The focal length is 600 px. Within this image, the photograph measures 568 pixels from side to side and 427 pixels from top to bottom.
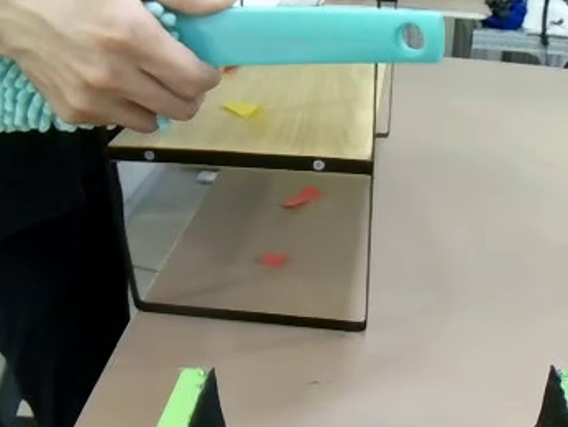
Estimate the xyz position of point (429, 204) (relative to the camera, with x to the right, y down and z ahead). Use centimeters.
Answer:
(16.4, -1.0, 66.4)

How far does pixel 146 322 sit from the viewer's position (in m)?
0.516

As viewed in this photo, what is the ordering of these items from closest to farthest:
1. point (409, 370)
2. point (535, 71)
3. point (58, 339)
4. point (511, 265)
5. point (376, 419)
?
point (376, 419), point (409, 370), point (511, 265), point (58, 339), point (535, 71)

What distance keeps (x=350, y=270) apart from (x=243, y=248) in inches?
4.48

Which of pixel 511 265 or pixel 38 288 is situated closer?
pixel 511 265

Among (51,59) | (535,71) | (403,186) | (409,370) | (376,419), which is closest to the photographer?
(51,59)

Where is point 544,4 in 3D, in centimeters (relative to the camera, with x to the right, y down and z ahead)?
(90.9, -75.5, 189.3)

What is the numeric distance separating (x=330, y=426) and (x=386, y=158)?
430 mm

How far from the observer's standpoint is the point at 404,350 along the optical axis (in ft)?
1.551

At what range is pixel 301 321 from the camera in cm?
50.2

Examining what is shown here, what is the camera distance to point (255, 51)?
0.287 m

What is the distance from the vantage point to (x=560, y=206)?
65.4 centimetres

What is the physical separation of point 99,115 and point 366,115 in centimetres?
25.1

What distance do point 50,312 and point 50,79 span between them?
52.4 cm

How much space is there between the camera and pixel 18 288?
26.87 inches

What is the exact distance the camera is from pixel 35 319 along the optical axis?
2.349 ft

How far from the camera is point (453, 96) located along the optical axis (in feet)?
3.148

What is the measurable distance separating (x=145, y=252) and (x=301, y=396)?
1.780 m

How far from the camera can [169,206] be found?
2.417 meters

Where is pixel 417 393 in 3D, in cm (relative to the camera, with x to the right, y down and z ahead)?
(9.9, 13.7, 43.1)

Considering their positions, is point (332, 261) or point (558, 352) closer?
point (558, 352)

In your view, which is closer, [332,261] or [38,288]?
[332,261]

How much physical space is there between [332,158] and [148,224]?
6.446 ft
